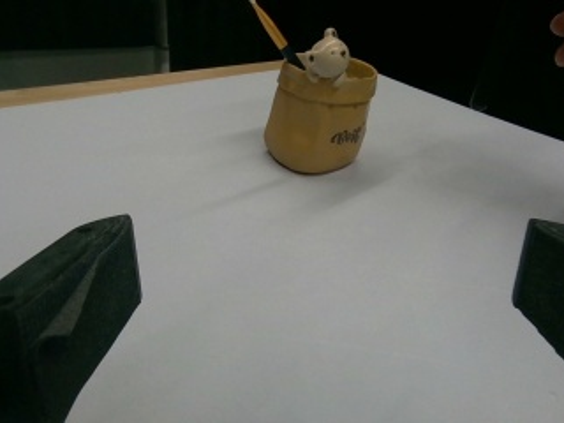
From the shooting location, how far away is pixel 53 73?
4.981ft

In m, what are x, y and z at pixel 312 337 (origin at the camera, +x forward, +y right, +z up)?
(0.184, 0.015, -0.061)

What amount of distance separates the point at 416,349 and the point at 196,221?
0.148 metres

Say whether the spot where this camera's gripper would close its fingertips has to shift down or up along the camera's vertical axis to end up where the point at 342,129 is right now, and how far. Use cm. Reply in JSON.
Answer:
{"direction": "up", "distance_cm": 7.1}

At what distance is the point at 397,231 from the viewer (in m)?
0.265

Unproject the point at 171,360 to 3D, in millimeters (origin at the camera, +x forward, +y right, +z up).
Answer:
(165, -47, -64)

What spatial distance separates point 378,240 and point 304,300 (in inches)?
3.07

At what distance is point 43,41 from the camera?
1451 millimetres

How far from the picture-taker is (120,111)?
0.363 m

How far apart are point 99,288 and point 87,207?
19.4 cm

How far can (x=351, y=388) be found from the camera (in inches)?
6.49

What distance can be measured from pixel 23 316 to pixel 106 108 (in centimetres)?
35.9

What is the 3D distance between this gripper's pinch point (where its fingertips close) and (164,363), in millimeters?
97

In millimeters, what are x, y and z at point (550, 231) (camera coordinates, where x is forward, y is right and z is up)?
(78, 56, -4)

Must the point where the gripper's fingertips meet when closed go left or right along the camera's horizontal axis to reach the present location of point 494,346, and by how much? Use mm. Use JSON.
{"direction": "right", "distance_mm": 99}

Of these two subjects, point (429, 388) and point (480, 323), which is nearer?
point (429, 388)

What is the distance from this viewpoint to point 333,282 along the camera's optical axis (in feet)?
0.711

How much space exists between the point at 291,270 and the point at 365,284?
43 mm

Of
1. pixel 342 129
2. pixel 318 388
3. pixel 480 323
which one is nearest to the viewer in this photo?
pixel 318 388

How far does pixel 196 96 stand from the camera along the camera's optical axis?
0.425 meters

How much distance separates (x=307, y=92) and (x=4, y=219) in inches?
8.17

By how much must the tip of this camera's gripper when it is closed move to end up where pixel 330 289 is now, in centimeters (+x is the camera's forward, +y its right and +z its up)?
(9.8, 1.6, -3.6)

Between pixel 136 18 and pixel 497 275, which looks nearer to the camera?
pixel 497 275

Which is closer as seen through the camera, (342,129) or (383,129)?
(342,129)

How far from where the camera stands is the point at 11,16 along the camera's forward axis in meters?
1.368

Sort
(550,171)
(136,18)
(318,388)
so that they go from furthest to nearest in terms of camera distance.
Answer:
(136,18) > (550,171) > (318,388)

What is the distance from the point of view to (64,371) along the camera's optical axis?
6.0cm
